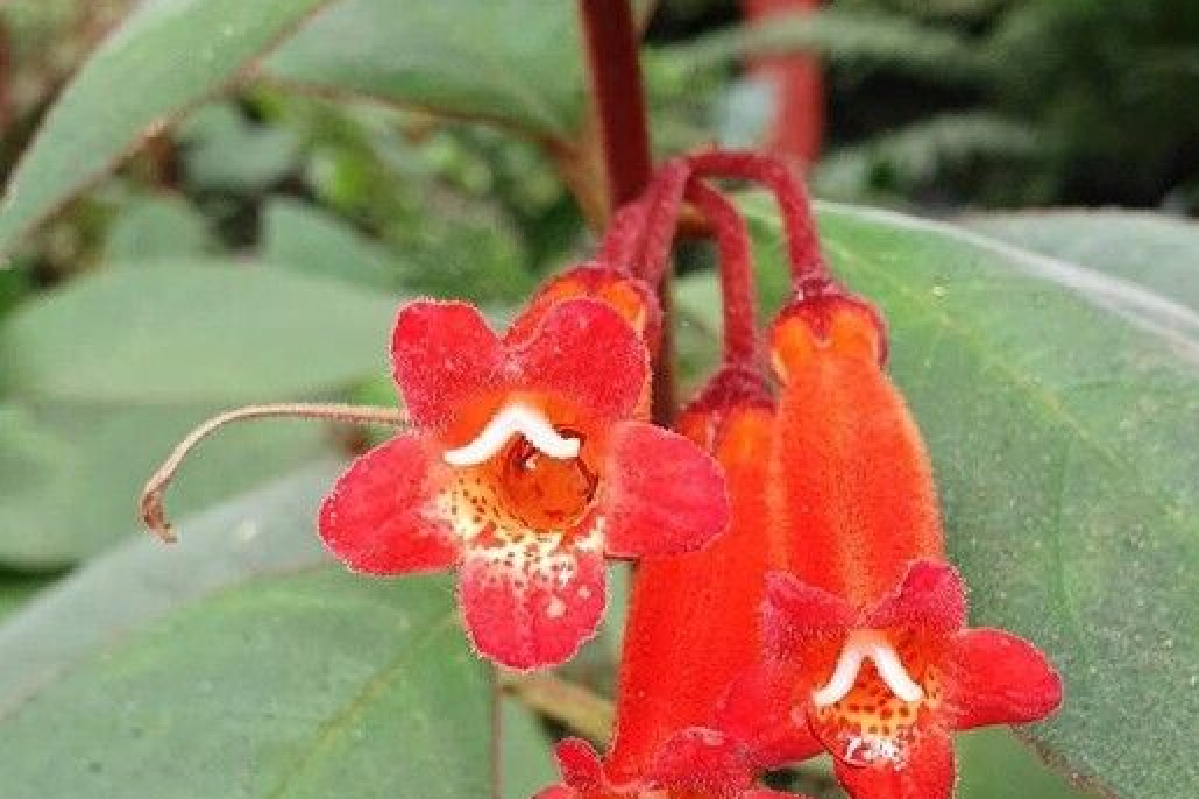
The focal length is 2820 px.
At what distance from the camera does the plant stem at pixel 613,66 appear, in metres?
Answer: Roughly 0.237m from the viewpoint.
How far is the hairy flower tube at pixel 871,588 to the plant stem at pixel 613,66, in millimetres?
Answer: Around 63mm.
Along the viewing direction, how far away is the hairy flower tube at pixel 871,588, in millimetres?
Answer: Depth: 195mm.
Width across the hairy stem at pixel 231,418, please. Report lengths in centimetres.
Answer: Just about 0.1cm.
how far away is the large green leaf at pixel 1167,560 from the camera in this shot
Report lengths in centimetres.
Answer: Maybe 19.6cm.
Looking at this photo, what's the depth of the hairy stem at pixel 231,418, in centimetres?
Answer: About 20.7cm.
